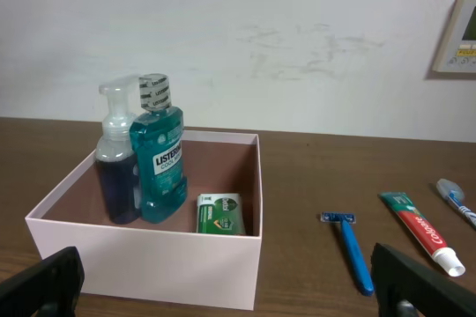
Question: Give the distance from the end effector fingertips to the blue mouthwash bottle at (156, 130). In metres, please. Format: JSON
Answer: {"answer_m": 0.225}

